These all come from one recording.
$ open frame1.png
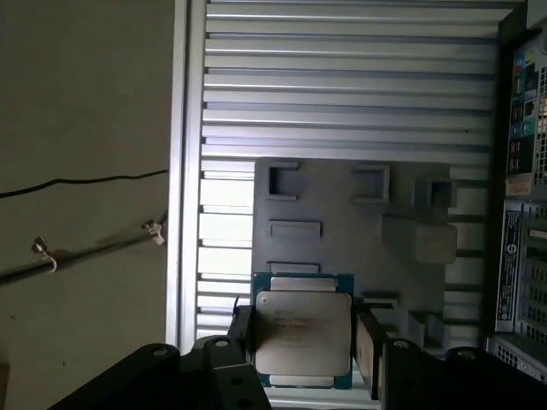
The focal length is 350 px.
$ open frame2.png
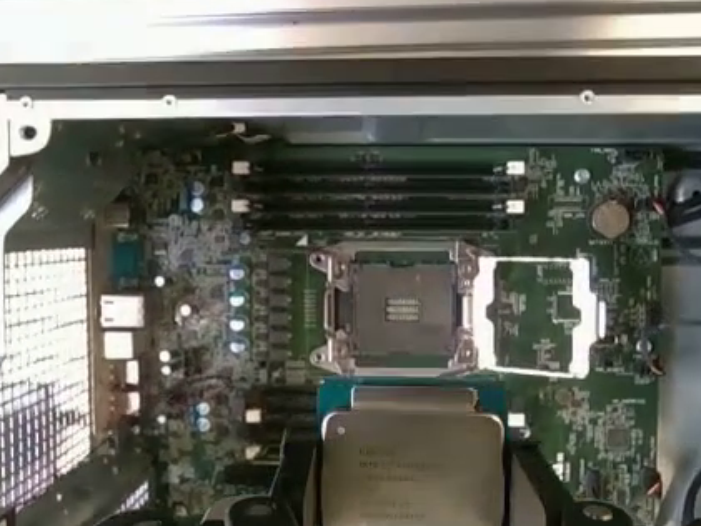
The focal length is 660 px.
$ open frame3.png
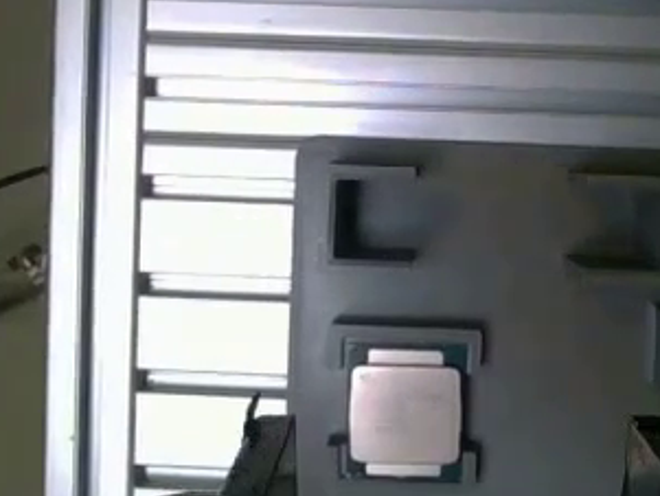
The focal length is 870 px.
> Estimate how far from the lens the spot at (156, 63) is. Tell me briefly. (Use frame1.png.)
Somewhere near 122.3 cm.
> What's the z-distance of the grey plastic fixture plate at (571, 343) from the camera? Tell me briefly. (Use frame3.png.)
The depth is 33.9 cm.
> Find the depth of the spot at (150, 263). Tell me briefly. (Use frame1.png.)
Depth: 123.7 cm.
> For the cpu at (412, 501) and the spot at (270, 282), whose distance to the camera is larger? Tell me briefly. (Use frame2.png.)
The spot at (270, 282) is more distant.
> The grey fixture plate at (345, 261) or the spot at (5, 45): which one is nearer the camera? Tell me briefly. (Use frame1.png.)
The grey fixture plate at (345, 261), by the look of it.
